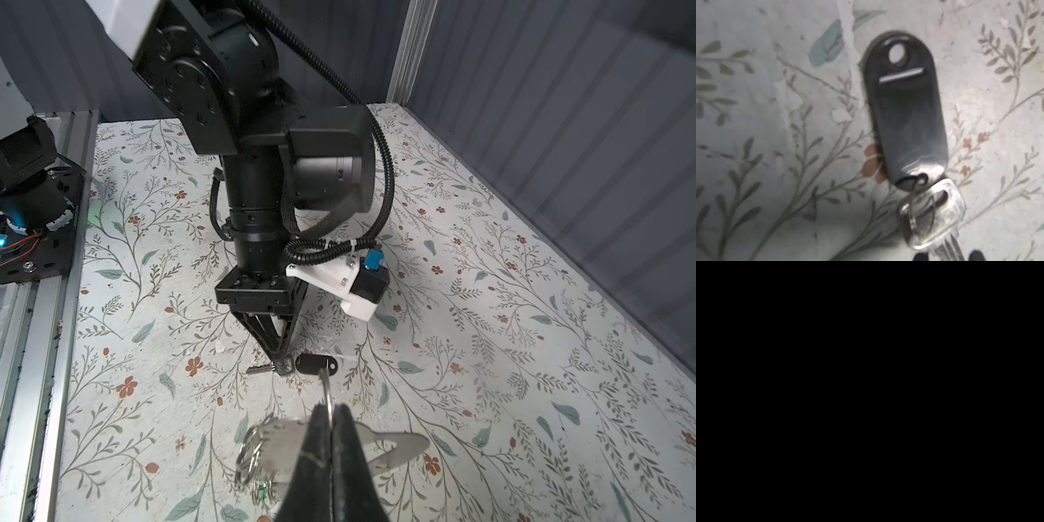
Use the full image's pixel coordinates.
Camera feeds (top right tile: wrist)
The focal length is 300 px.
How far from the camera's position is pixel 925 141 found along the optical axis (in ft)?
0.328

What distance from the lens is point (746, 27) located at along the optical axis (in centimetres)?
8.3

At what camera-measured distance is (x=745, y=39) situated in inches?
3.32

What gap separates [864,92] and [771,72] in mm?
25

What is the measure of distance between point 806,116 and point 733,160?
0.020 meters

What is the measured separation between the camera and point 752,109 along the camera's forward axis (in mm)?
89

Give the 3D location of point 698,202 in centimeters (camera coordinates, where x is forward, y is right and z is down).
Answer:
(9.3, -4.2, 1.6)

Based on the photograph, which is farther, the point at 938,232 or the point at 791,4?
the point at 938,232

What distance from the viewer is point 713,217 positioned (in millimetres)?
95

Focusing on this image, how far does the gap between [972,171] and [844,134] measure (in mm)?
50

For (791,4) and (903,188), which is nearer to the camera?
(791,4)

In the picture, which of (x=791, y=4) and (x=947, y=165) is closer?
(x=791, y=4)

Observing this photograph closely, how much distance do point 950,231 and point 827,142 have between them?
0.189 feet

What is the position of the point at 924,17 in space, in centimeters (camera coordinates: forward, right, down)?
(9.1, 1.7, -3.3)

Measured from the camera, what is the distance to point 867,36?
9.0 centimetres

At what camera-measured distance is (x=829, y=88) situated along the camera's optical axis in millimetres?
92

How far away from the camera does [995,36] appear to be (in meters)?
0.098
